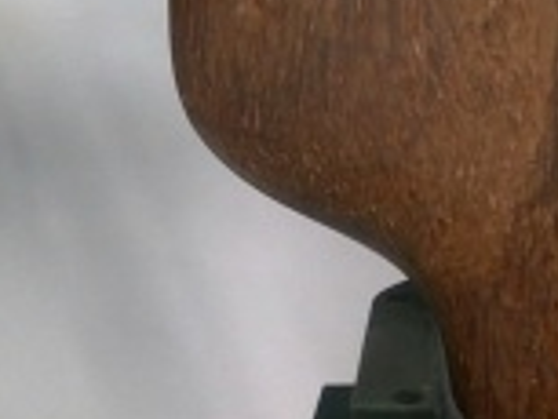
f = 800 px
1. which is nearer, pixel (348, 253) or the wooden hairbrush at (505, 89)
The wooden hairbrush at (505, 89).
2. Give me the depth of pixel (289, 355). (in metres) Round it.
0.23 metres.
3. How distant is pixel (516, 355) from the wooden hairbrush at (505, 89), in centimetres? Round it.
3 centimetres.
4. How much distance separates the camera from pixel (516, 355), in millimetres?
80 millimetres.
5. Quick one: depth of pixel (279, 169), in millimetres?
92 millimetres.
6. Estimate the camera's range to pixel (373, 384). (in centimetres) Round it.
8 centimetres.
